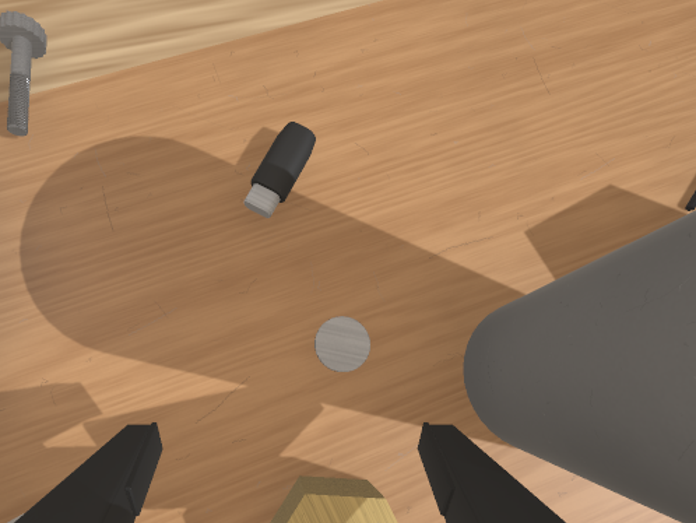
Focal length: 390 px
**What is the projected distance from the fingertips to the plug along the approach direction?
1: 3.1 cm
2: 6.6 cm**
2

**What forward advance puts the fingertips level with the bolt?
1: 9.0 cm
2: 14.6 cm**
1

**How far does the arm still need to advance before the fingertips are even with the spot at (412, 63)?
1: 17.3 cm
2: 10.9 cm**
2

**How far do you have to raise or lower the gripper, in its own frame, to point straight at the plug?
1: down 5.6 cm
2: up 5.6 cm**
2

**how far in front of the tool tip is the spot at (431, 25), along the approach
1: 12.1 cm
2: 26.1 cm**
1

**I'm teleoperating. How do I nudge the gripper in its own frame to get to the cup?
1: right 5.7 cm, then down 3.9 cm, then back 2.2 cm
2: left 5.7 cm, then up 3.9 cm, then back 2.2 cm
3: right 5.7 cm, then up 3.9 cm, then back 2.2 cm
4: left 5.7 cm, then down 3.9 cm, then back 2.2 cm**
3

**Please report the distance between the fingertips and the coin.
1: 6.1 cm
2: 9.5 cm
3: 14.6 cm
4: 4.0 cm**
4

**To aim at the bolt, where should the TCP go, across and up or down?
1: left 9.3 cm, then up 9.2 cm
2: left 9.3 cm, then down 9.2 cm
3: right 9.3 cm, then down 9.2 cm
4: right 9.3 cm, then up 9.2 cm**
1

